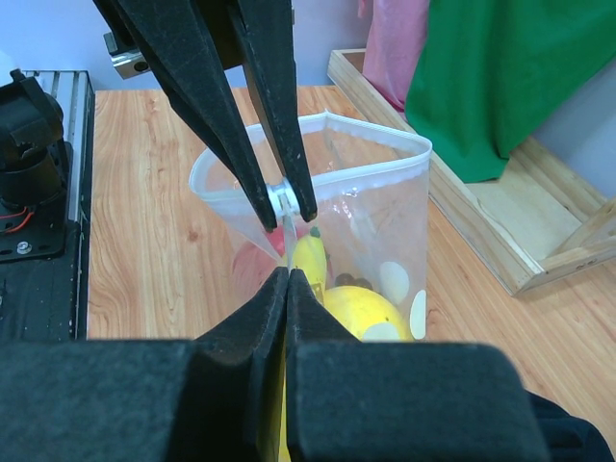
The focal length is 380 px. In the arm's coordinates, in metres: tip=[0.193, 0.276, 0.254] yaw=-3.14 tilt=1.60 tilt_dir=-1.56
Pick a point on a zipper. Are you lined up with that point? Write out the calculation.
Zipper: pixel (282, 199)
Where the gripper would land if lowered vertically: (245, 435)
Error right in the picture: about -0.007 m (measured parallel to the ground, though from here the point appears right of the landing spot)
Error up in the picture: about 0.014 m
Picture right, in the arm's axes = (cos(yaw), sin(yaw)) = (cos(-3.14), sin(-3.14)) = (-1.000, -0.002)
Picture up, in the arm's axes = (-sin(yaw), cos(yaw)) = (0.002, -1.000)
Move = error right * picture right + error up * picture up = -0.007 * (-1.000, -0.002) + 0.014 * (0.002, -1.000) = (0.007, -0.014) m
Target = tip + move = (0.193, 0.276) + (0.007, -0.014) = (0.200, 0.262) m
Length of the move = sqrt(0.007^2 + (-0.014)^2) = 0.016 m
Lined up (within 0.02 m)? 0.016 < 0.02, so yes
